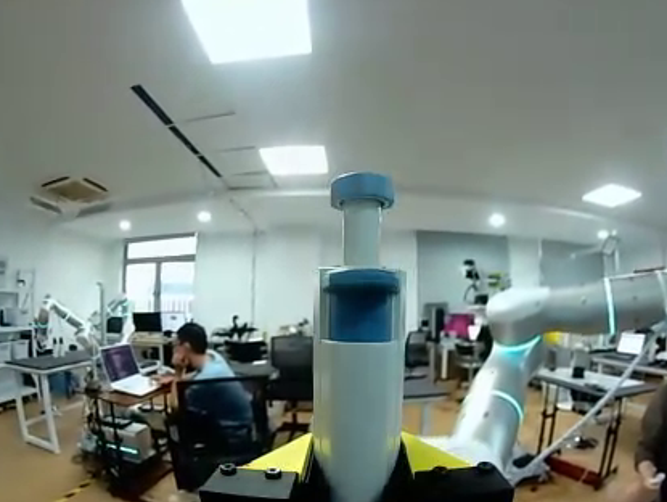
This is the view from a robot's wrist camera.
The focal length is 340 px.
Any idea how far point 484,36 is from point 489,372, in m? 1.77 m
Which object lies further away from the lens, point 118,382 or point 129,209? point 129,209
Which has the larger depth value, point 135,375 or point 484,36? point 135,375
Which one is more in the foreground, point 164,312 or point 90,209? point 90,209
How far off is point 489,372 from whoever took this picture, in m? 0.49 m
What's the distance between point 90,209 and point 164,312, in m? 2.33 m
